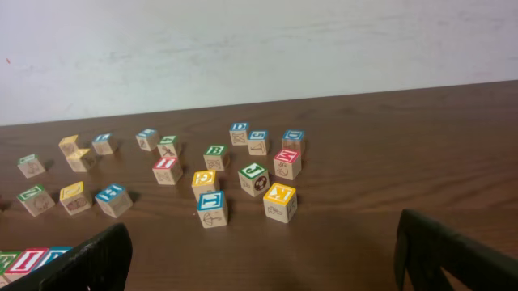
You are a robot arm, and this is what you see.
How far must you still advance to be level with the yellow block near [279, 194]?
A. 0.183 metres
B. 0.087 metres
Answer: A.
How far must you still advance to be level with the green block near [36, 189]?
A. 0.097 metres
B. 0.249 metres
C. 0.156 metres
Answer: B.
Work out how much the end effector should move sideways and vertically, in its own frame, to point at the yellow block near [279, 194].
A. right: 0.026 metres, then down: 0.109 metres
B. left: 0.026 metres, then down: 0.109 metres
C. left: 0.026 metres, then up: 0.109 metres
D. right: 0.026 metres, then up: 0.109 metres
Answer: A.
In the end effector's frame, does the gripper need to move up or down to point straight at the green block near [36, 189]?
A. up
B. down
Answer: B.
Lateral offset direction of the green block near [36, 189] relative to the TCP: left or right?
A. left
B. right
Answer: A.
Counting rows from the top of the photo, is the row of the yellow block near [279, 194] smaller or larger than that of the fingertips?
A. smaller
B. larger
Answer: A.
